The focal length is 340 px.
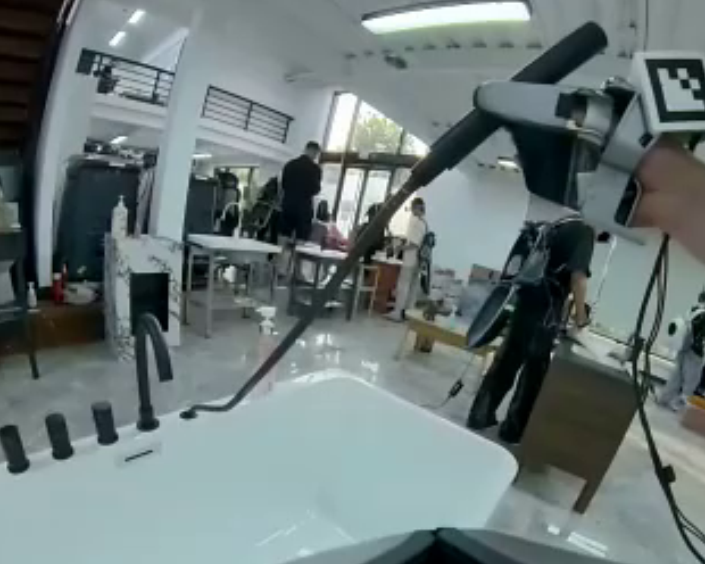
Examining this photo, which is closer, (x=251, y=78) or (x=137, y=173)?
(x=137, y=173)

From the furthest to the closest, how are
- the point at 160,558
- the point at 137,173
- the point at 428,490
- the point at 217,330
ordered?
the point at 217,330 → the point at 137,173 → the point at 428,490 → the point at 160,558

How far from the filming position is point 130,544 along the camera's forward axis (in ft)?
2.01

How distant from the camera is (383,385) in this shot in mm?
2601

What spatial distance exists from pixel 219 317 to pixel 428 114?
376.8 centimetres

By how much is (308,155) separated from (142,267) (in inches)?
104.46

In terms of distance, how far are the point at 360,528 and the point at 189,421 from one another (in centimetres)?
65.5

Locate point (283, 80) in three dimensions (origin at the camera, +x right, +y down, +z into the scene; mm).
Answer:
(-1971, -5448, 9208)

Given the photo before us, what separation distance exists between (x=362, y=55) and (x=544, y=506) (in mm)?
4306

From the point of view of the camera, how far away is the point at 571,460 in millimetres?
1300

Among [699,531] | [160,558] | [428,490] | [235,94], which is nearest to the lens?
[160,558]

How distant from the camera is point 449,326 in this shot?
287.1 centimetres

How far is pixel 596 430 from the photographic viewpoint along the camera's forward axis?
124.6 centimetres

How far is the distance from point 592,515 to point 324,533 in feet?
4.67

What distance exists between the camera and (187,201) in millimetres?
3122

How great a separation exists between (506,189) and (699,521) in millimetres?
5104

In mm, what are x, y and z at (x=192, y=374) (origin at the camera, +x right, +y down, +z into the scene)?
(-1111, 582, 2257)

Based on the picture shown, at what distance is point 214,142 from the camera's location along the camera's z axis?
27.672ft

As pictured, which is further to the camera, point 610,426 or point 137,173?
point 137,173

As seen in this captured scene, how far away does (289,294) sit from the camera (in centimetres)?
406.9

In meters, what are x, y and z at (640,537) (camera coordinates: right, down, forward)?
(1.430, 1.240, 1.028)

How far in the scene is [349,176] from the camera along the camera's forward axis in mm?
7322
